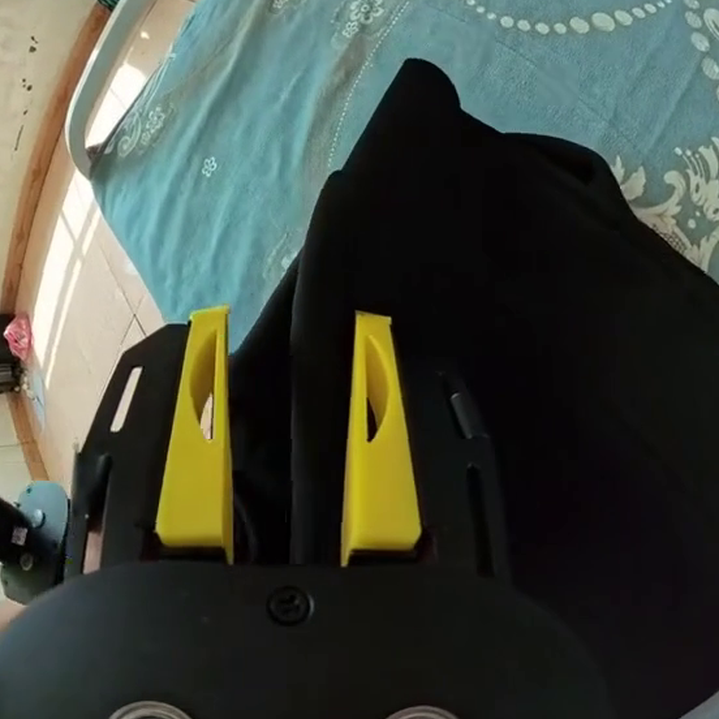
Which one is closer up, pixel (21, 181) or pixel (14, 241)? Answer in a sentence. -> Looking at pixel (21, 181) and pixel (14, 241), what sits nearer the lens is pixel (21, 181).
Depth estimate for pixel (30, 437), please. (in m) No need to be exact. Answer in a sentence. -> From the viewpoint of this photo, pixel (30, 437) is 2.7 m away.
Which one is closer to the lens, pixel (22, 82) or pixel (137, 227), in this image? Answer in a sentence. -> Comparing pixel (22, 82) and pixel (137, 227), the smaller distance from the camera belongs to pixel (137, 227).
